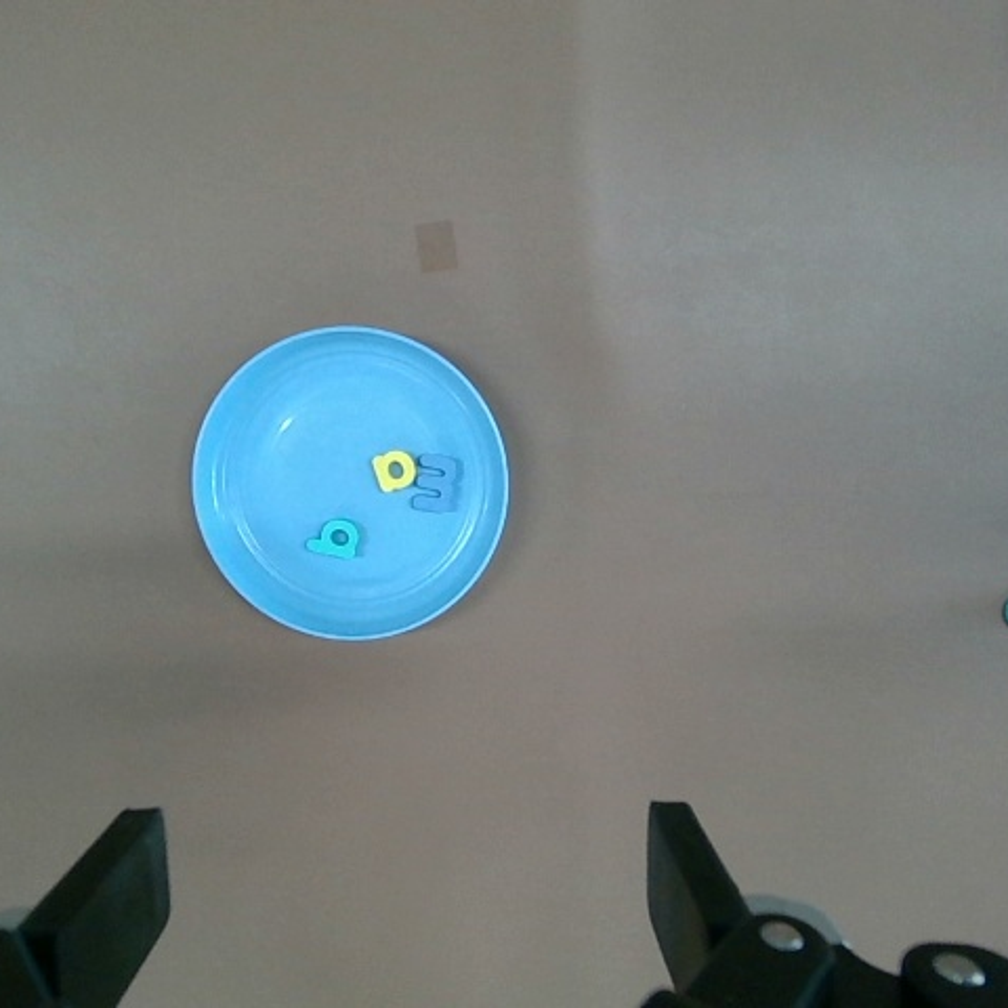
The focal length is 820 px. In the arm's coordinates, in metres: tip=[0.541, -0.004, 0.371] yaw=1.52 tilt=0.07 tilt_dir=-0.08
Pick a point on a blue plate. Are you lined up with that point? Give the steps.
Blue plate: pixel (351, 456)
Going straight down, the gripper lands at: (448, 520)
Error right in the picture ≈ -0.062 m
Error up in the picture ≈ 0.043 m
Picture right, in the arm's axes = (cos(yaw), sin(yaw)) = (cos(1.52), sin(1.52)) = (0.051, 0.999)
Picture up, in the arm's axes = (-sin(yaw), cos(yaw)) = (-0.999, 0.051)
Move = error right · picture right + error up · picture up = -0.062 · (0.051, 0.999) + 0.043 · (-0.999, 0.051) = (-0.046, -0.060) m
Target = tip + move = (0.541, -0.004) + (-0.046, -0.060) = (0.495, -0.064) m
Distance to move = √((-0.046)² + (-0.060)²) = 0.076 m
Lined up (within 0.02 m)? 0.076 ≥ 0.02, so no
